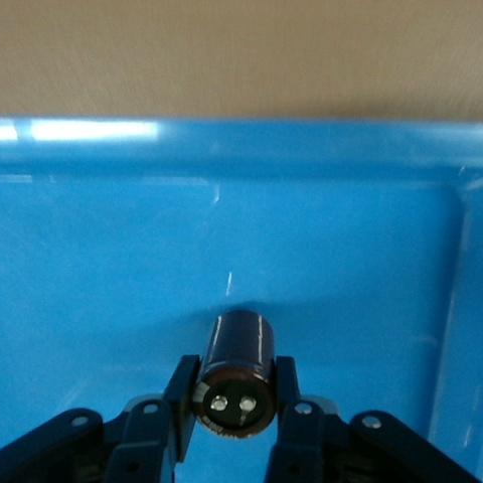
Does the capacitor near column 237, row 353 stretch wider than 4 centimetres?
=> no
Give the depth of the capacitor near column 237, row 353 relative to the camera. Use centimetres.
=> 14.1 centimetres
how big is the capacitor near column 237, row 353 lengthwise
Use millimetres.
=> 53 millimetres
